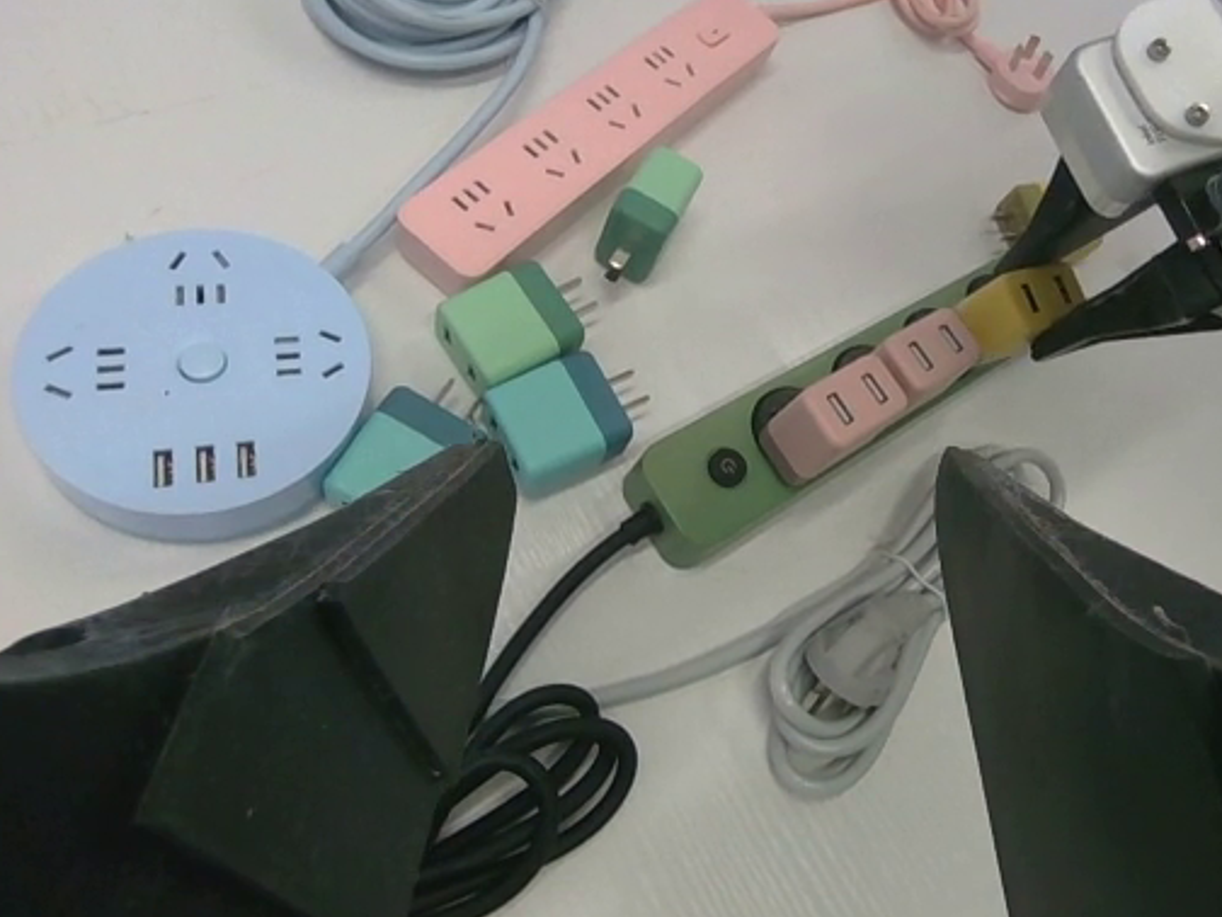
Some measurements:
From the camera's view, to catch the yellow plug @ (1017, 304) before it topples sideways into the green adapter @ (646, 212), put the support on its right or left side?

left

Suppose the robot picks up the green adapter @ (646, 212), then the yellow plug @ (1017, 304). Which way does its hand move between the picks, right or left?

right

